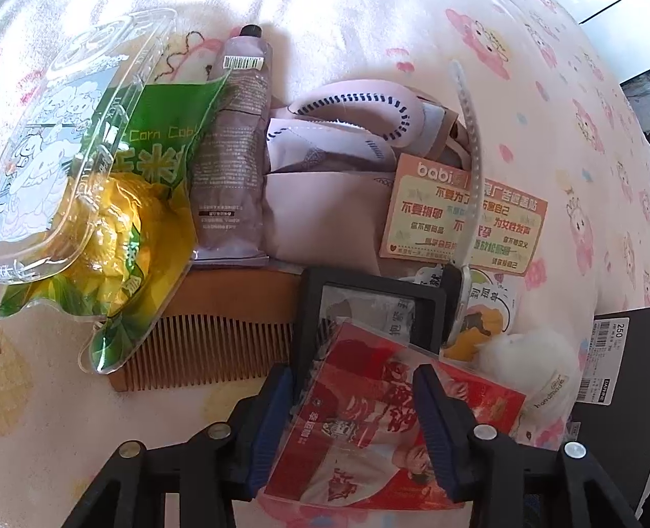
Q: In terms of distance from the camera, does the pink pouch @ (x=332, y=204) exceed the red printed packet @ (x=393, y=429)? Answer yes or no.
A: Yes
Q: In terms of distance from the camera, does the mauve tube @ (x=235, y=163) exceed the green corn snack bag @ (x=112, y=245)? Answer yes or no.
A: Yes
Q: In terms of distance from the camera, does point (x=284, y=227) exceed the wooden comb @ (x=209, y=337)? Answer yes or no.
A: Yes
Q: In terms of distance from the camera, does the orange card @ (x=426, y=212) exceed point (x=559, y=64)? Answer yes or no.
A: No
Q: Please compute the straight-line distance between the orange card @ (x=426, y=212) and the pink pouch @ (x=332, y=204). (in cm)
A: Roughly 4.9 cm
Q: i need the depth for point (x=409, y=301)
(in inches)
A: Roughly 5.6 in
